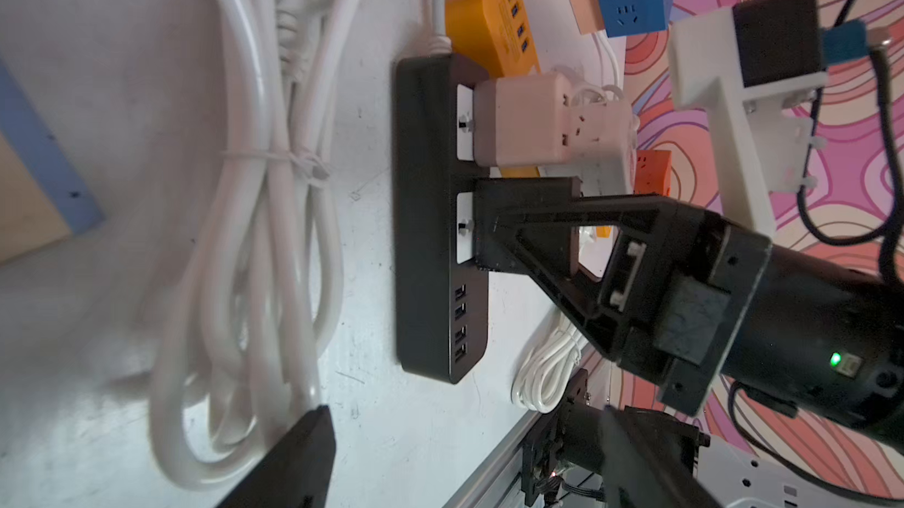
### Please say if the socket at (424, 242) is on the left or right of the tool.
left

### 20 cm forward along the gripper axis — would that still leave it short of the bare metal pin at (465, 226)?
No.

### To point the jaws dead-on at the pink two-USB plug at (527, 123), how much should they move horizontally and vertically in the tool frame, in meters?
right: 0.032, up: 0.047

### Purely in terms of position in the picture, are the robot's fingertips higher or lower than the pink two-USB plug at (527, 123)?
Lower.

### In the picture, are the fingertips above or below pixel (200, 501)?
Above.

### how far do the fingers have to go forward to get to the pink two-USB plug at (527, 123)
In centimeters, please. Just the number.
12.3

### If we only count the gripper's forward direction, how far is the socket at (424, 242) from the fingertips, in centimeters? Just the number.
10.4

